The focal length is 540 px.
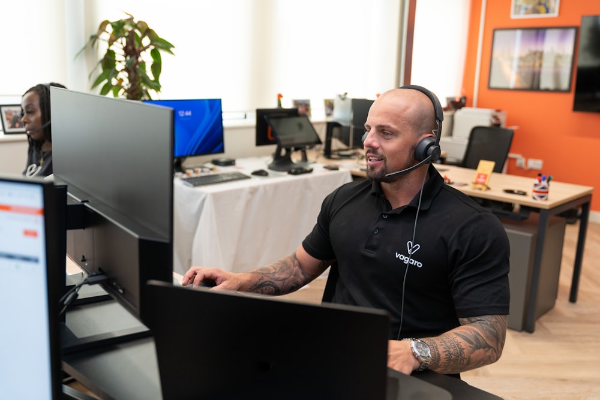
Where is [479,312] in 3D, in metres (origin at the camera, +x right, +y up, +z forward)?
(0.44, -0.27, 1.32)

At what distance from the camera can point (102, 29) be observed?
11.2 ft

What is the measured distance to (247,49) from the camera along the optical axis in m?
4.46

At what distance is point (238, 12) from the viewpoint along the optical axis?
4328 mm

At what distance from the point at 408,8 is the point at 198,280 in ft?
13.8

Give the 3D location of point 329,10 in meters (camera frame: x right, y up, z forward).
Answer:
(0.27, 1.76, 5.03)

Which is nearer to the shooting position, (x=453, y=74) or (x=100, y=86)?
(x=100, y=86)

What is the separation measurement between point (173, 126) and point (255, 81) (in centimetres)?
386

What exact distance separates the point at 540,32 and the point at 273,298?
5886 mm

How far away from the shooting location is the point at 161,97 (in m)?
4.02

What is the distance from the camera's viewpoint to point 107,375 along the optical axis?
1.09 meters

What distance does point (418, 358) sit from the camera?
1178 mm

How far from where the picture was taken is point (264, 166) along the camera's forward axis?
12.9 ft

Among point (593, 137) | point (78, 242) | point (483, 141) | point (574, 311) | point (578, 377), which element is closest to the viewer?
point (78, 242)

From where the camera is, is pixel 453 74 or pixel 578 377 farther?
pixel 453 74

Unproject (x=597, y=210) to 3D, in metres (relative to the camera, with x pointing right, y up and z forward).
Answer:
(3.02, -0.10, 5.51)

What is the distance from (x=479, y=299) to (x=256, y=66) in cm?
360

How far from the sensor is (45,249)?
0.74 meters

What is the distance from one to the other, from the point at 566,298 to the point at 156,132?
3.52 meters

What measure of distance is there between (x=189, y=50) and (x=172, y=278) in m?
3.47

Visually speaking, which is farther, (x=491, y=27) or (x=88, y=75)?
(x=491, y=27)

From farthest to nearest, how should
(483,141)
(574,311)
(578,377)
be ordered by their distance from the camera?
(483,141) > (574,311) > (578,377)

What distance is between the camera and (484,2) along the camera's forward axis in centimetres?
612
